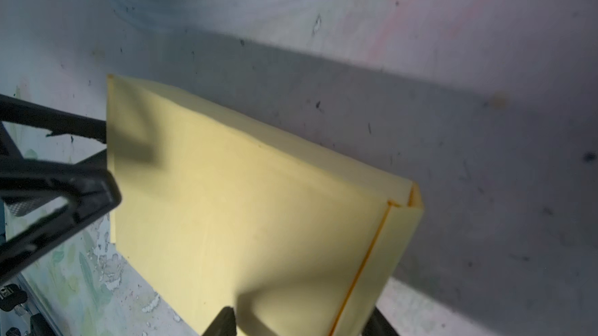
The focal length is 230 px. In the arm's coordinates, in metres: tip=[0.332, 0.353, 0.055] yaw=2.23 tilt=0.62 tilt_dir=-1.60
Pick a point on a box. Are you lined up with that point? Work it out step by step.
Box: pixel (245, 203)
Spot straight below the gripper: (292, 318)
Offset right in the picture ≈ -0.015 m
Offset up in the picture ≈ 0.044 m
Picture right, in the arm's axes = (cos(yaw), sin(yaw)) = (cos(2.23), sin(2.23)) = (-0.612, 0.790)
Picture up, in the arm's axes = (-sin(yaw), cos(yaw)) = (-0.790, -0.612)
Move = offset right · picture right + offset up · picture up = -0.015 · (-0.612, 0.790) + 0.044 · (-0.790, -0.612) = (-0.026, -0.039) m
New position = tip + move = (0.332, 0.353) + (-0.026, -0.039) = (0.306, 0.314) m
Length of the move = √((-0.026)² + (-0.039)²) = 0.047 m
Lined up (within 0.02 m)? 0.047 ≥ 0.02, so no
